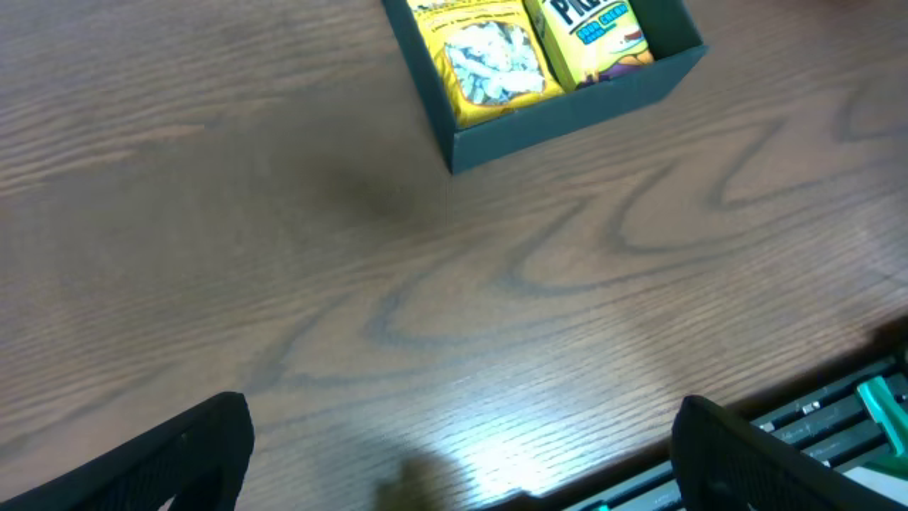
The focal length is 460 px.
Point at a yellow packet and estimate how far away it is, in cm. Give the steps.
Position in the image: (477, 30)
Opposite edges: (436, 67), (531, 28)
Apparent span = sqrt((531 - 436)**2 + (67 - 28)**2) = 103 px
Physical span ~ 8.7 cm
Distance = focal length * physical span / apparent span = 460 * 8.7 / 103 = 38.9 cm
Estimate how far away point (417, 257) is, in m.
0.38
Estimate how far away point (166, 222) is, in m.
0.38
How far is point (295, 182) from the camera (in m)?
0.39
